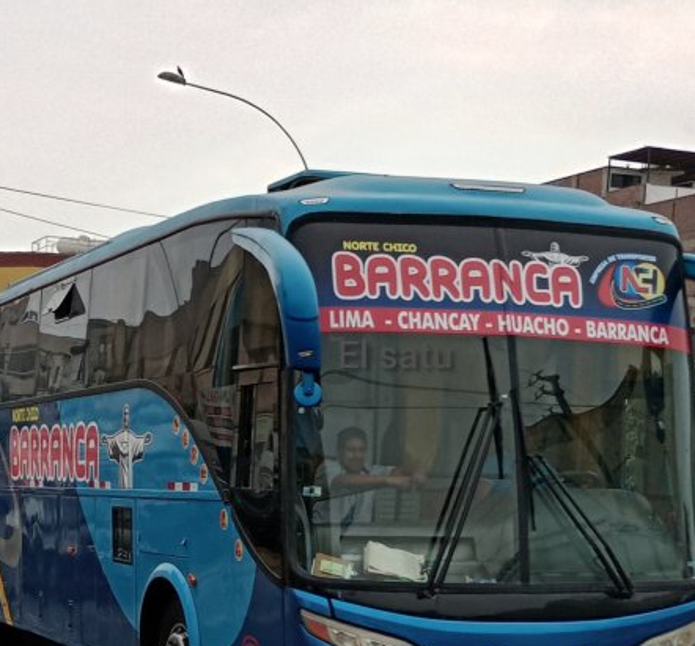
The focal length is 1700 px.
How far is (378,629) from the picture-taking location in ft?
28.2

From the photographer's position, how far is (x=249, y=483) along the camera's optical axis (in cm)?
960

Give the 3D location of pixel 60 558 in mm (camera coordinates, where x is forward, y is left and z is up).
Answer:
(14052, 2376, -1952)

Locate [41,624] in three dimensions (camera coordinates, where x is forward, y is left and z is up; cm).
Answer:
(1462, 264, -260)

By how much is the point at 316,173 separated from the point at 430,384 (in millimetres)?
2634

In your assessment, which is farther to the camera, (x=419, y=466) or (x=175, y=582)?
(x=175, y=582)

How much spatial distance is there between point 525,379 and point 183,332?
8.93 ft

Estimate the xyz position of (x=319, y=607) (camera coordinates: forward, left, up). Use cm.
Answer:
(876, 14, -147)

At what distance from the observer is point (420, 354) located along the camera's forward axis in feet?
30.1

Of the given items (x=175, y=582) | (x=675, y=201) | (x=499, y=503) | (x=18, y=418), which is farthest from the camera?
(x=675, y=201)

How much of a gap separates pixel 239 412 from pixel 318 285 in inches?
40.4

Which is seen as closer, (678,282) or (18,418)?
(678,282)

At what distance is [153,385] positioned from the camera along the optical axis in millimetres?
11571

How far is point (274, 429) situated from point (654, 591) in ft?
7.29

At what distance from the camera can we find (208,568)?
33.9 feet

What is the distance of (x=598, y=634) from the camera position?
8.81 meters

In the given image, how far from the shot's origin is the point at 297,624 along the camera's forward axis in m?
8.90

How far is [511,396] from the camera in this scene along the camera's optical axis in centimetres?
914

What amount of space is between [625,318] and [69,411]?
18.8 feet

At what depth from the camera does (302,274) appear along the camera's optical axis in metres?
8.42

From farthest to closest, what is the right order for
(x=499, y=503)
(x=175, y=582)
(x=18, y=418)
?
1. (x=18, y=418)
2. (x=175, y=582)
3. (x=499, y=503)

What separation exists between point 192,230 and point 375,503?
9.85 ft

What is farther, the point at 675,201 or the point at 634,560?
the point at 675,201
